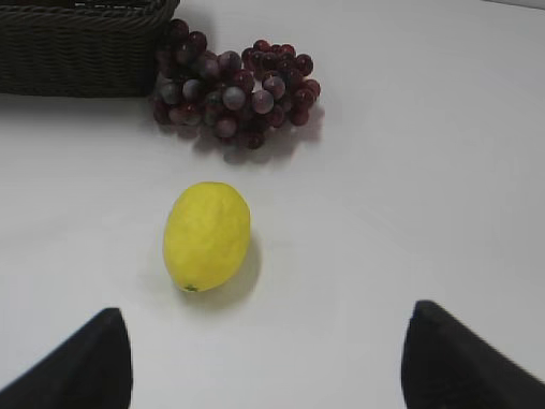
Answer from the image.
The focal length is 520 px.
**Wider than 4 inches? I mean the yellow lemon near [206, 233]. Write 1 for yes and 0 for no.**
0

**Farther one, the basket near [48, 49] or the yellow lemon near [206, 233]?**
The more distant is the basket.

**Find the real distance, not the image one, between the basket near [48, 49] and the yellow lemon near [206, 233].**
It comes to 21.7 centimetres.

